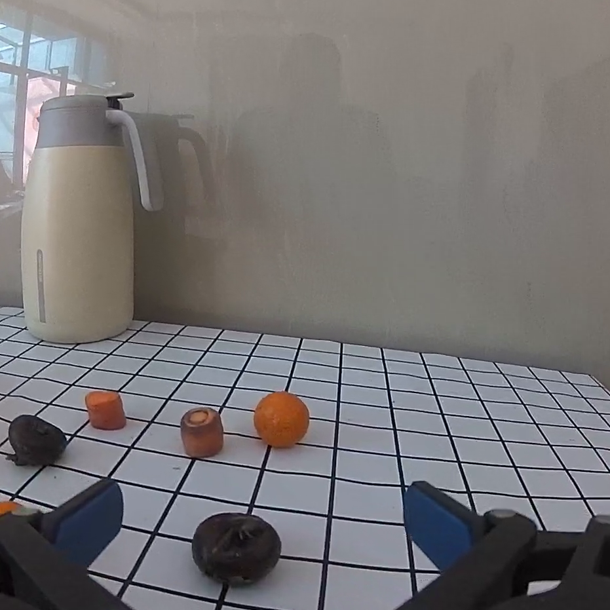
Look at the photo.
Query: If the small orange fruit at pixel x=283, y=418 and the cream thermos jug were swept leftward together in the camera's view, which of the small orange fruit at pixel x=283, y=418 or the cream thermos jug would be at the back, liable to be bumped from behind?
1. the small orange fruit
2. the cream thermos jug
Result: 1. the small orange fruit
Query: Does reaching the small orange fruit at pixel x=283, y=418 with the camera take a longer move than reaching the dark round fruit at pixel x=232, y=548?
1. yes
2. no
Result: 1. yes
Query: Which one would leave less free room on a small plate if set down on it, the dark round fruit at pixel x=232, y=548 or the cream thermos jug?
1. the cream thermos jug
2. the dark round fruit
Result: 1. the cream thermos jug
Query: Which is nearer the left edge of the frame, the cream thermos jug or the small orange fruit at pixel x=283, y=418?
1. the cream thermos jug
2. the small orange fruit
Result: 1. the cream thermos jug
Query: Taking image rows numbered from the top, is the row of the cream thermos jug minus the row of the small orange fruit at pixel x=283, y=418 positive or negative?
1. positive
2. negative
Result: 2. negative
